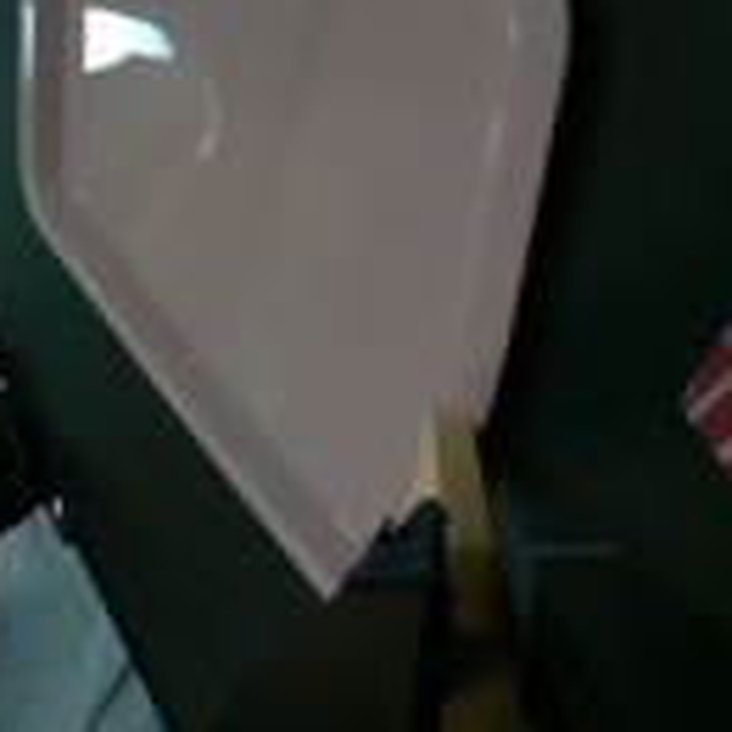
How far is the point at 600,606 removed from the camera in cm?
9.9

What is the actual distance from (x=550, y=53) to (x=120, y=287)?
0.191 meters

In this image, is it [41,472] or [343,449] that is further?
[41,472]

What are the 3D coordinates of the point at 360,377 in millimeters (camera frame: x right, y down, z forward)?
(-1, 2, 239)

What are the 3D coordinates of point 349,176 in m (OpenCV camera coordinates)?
(-0.004, -0.037, 0.233)

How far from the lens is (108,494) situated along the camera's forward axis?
35.8 centimetres

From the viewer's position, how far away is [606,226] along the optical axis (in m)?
0.179

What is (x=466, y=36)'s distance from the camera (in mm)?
200

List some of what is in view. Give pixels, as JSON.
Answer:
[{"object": "thin yellow slab", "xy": [449, 701]}]

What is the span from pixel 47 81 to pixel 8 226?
3.18 inches

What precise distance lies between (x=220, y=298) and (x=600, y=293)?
0.138 m

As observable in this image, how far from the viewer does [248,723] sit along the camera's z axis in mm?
81

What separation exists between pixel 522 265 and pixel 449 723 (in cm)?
8.8

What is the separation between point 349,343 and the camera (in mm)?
240

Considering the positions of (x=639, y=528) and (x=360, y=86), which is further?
(x=360, y=86)

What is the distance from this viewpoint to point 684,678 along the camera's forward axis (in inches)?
3.24

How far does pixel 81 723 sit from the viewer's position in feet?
2.300

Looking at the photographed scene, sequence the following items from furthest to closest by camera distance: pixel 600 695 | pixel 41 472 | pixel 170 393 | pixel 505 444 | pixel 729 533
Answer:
pixel 41 472 > pixel 170 393 > pixel 505 444 > pixel 729 533 > pixel 600 695
